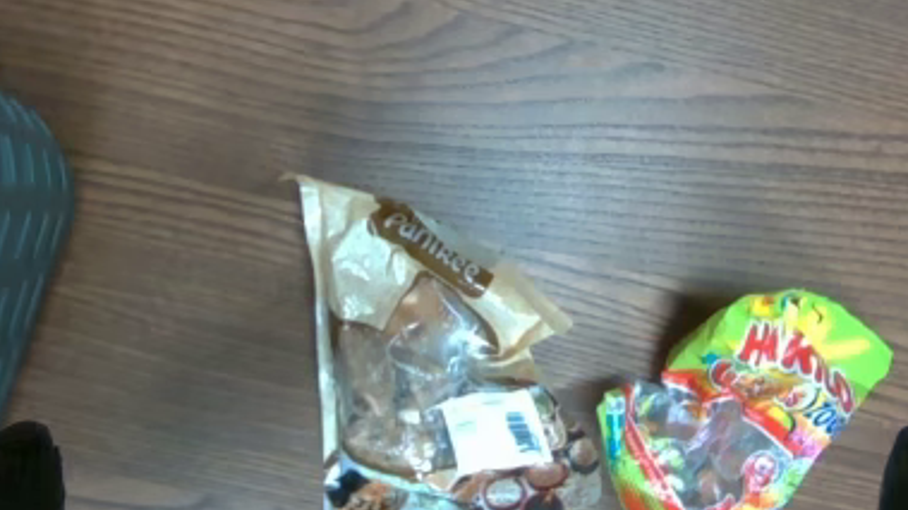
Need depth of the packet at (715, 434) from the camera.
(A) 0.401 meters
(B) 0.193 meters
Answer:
A
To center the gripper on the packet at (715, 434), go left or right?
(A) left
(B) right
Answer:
B
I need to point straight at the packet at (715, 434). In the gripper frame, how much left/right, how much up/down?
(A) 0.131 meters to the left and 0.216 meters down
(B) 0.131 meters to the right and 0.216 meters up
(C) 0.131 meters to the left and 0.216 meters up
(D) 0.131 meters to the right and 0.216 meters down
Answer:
D
